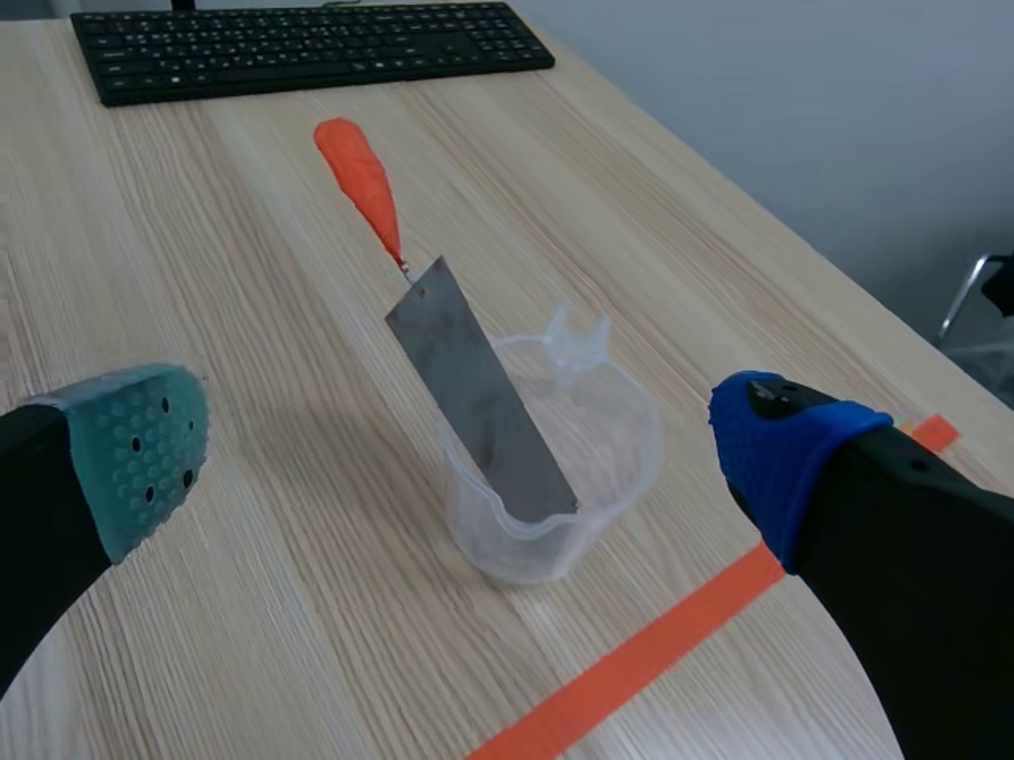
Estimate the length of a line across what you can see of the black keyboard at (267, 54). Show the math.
True span ≈ 40.3 cm
Edge pixels: (85, 59), (543, 47)
Span in the image = √((543 − 85)² + (59 − 47)²) = 458 px
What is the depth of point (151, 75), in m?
0.464
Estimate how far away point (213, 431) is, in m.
0.311
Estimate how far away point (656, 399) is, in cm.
38.3
